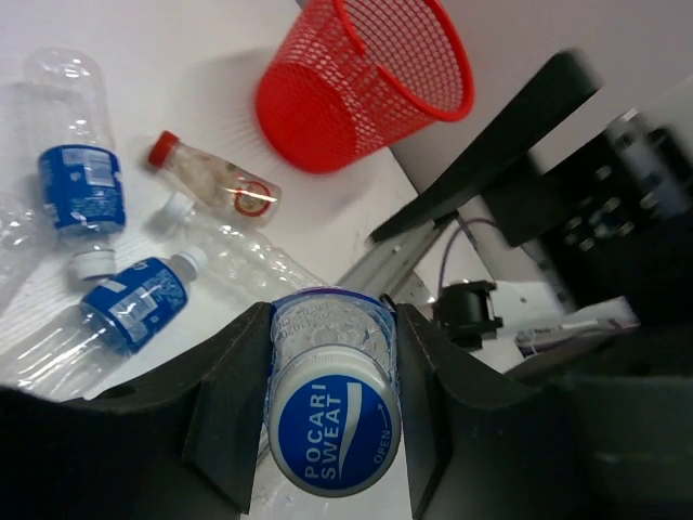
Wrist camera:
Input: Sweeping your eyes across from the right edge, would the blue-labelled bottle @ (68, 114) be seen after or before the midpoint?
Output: After.
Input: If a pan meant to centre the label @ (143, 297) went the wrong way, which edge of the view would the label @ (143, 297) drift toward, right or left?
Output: Left.
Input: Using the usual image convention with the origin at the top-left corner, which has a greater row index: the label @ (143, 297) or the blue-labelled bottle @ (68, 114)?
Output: The label.
